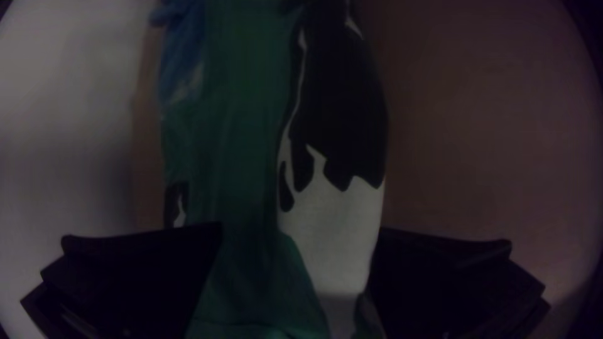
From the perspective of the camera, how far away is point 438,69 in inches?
3.09

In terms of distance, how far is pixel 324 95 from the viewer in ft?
0.315

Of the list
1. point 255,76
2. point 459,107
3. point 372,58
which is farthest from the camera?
point 255,76

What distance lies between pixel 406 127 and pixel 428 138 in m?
0.013

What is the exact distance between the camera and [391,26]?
0.293 ft

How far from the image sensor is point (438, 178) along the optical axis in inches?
3.23

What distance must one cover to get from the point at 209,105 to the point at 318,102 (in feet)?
0.240

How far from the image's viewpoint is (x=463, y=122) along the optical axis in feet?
0.242

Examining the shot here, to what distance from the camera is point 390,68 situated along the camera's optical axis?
9.3 cm

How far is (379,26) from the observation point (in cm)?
9.3

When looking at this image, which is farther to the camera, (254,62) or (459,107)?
(254,62)

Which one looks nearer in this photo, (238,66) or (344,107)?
(344,107)

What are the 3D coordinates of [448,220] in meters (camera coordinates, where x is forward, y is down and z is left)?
(0.079, 0.022, -0.076)

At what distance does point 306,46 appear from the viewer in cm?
10.0

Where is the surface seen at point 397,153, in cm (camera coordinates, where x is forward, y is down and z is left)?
(9.4, -1.0, -5.3)

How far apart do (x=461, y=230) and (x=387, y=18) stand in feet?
0.390

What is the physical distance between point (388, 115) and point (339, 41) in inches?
1.82

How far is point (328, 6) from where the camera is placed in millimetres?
93

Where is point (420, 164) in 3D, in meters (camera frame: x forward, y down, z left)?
(0.087, -0.004, -0.063)

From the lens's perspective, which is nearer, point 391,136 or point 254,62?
point 391,136

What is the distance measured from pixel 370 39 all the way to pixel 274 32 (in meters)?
0.057

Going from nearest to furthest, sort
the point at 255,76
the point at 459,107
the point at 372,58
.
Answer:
the point at 459,107
the point at 372,58
the point at 255,76
